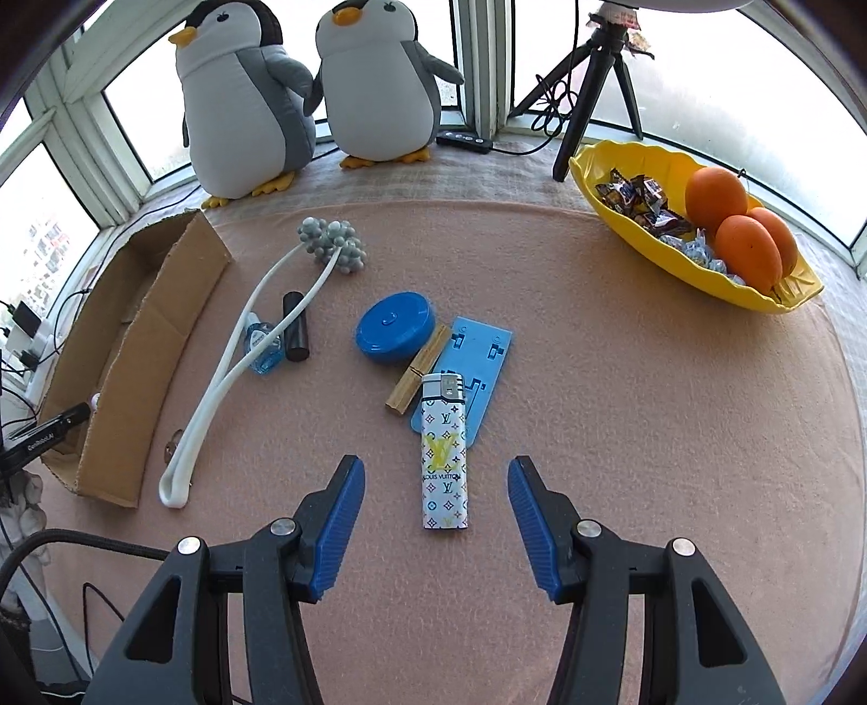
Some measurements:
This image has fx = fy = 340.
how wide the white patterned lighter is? Around 2.2 centimetres, I'd say.
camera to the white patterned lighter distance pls Maybe 17.3 centimetres.
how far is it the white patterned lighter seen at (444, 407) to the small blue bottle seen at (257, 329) My estimate is 14.3 centimetres.
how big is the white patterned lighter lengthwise Probably 8.0 centimetres.
